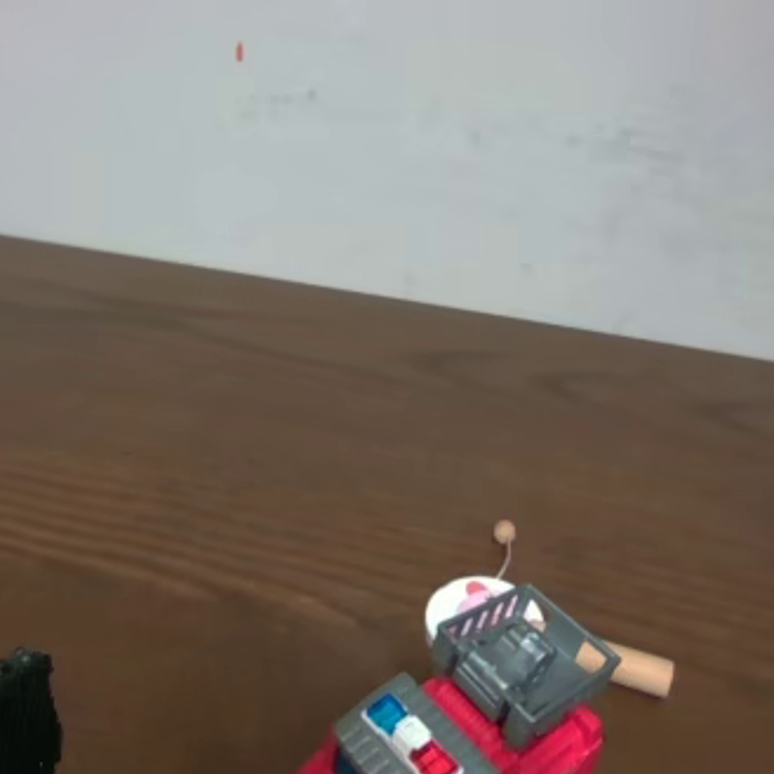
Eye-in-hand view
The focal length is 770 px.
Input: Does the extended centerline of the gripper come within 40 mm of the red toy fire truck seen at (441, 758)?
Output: nope
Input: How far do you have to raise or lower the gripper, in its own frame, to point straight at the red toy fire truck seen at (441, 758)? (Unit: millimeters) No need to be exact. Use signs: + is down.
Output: 91
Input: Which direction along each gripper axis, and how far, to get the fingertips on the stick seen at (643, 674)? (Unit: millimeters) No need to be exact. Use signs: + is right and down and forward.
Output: (93, 151, 158)
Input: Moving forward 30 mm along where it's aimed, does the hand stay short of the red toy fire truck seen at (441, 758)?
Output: yep
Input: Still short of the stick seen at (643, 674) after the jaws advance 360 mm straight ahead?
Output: nope
